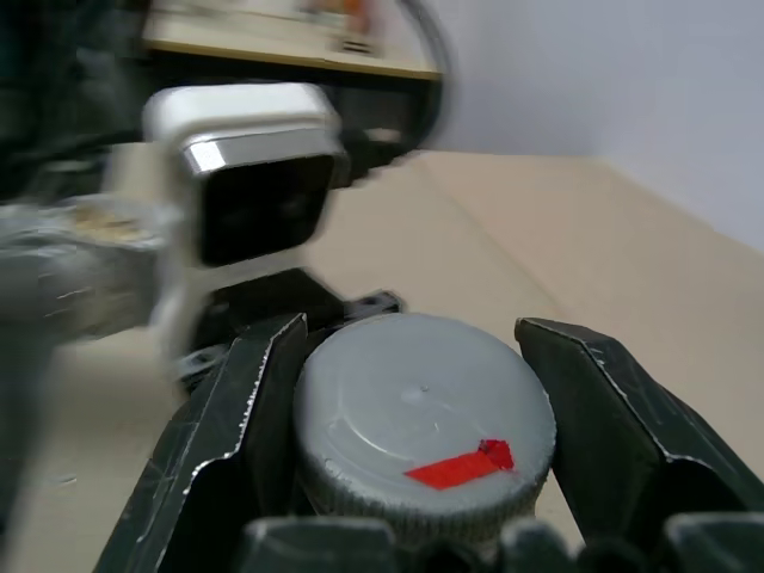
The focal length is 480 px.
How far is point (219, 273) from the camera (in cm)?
14.4
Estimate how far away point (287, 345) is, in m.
0.08
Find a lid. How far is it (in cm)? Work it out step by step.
Pixel: (423, 418)
Opposite edges: (298, 385), (546, 472)
Size in the image = sqrt((546 - 298)^2 + (472 - 385)^2) = 263 px
True size ≈ 4.3 cm
Distance from the camera = focal length * true size / size in the image = 480 * 4.3 / 263 = 7.8 cm
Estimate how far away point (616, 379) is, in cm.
6.9
